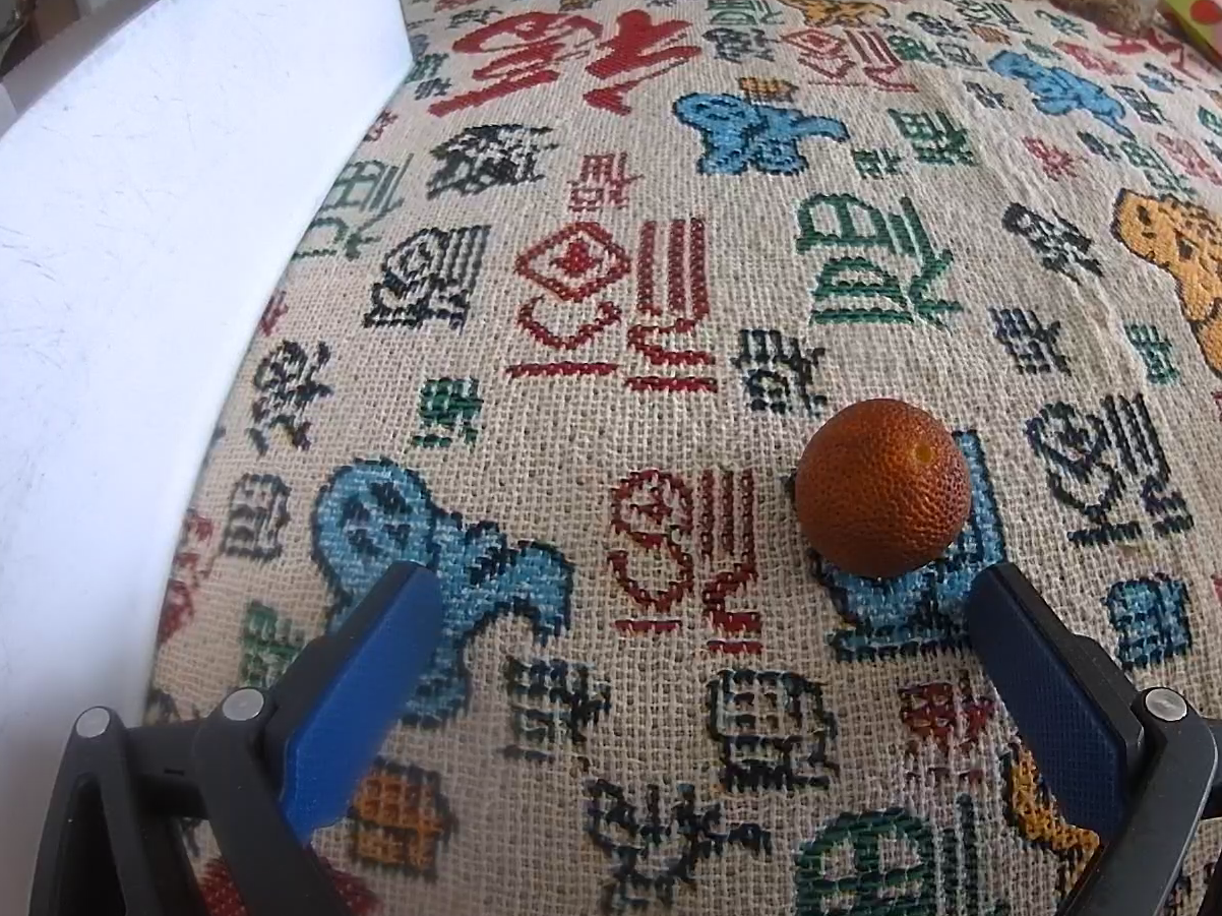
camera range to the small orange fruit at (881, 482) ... 9.7 centimeters
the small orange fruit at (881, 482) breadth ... 3.0 centimeters
